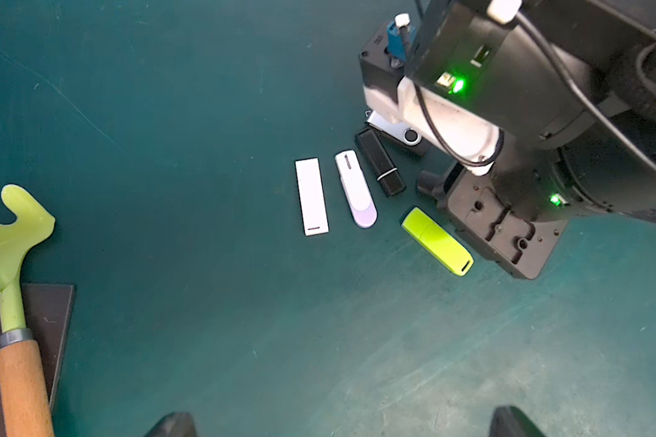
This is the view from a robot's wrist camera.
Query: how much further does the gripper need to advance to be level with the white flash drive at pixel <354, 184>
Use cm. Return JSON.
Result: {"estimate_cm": 21.5}
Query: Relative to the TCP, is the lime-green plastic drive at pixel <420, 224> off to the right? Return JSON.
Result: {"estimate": true}
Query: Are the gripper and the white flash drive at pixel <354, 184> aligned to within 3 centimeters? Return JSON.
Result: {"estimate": false}
